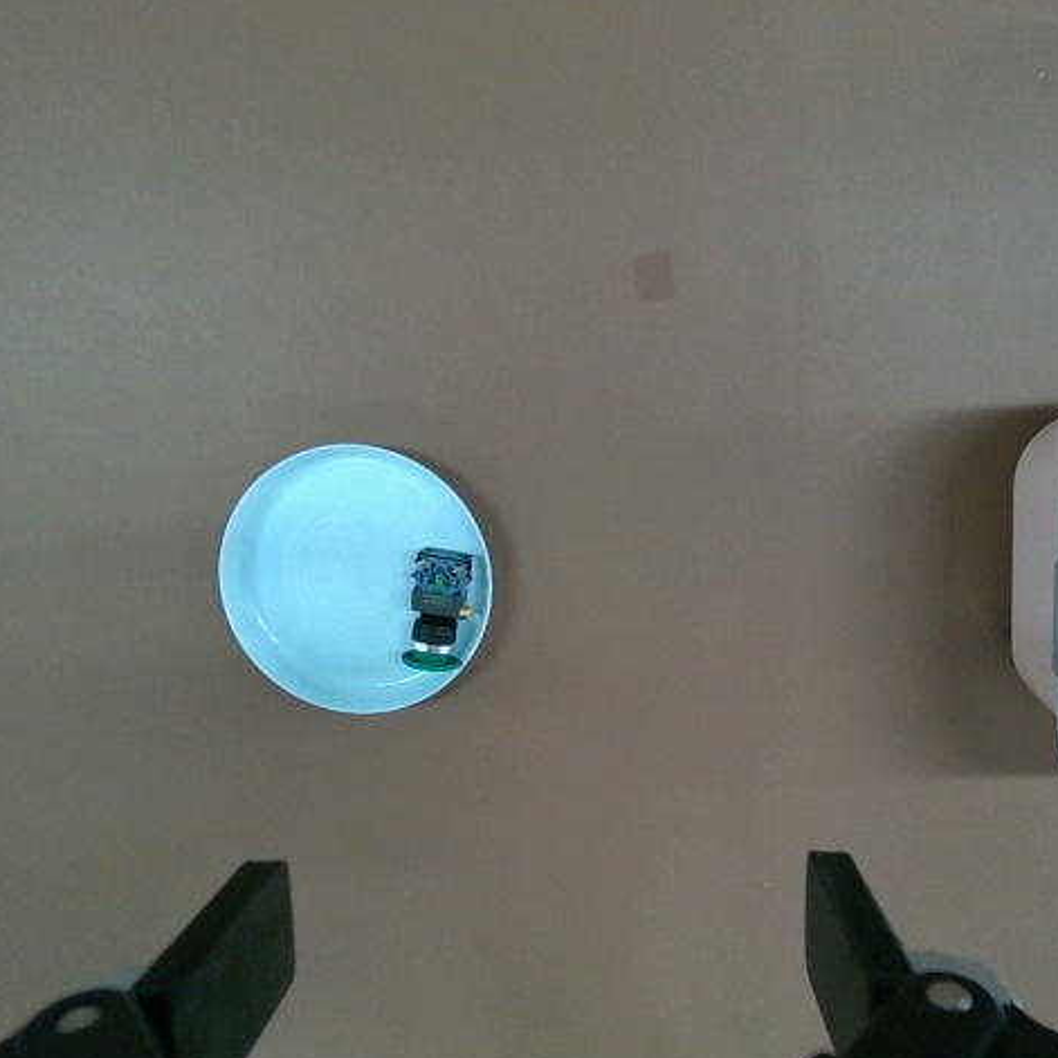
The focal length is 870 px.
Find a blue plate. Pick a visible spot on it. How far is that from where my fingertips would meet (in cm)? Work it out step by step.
Where the fingertips would meet: at (554, 871), depth ≈ 16.4 cm
Blue plate: at (324, 537), depth ≈ 59.1 cm
Forward = object depth − fingertip depth = 59.1 − 16.4 = 42.7 cm
Right of the fingertips ≈ -18.3 cm
Down from the fingertips ≈ -6.5 cm
Total distance = √(forward² + right² + down²) = √(42.7² + (-18.3)² + (-6.5)²) = 46.9 cm
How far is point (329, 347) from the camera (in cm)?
57.2
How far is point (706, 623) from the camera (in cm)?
59.6
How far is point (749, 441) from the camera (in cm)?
57.4
